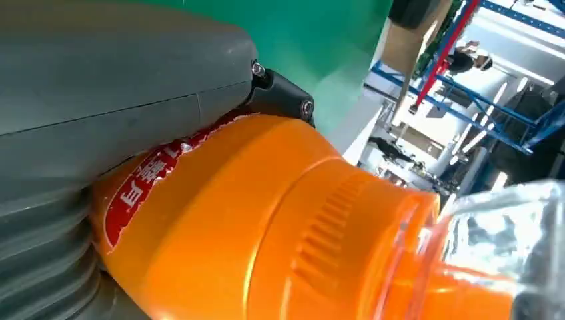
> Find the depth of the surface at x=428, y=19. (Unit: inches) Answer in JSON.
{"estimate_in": 32.2}
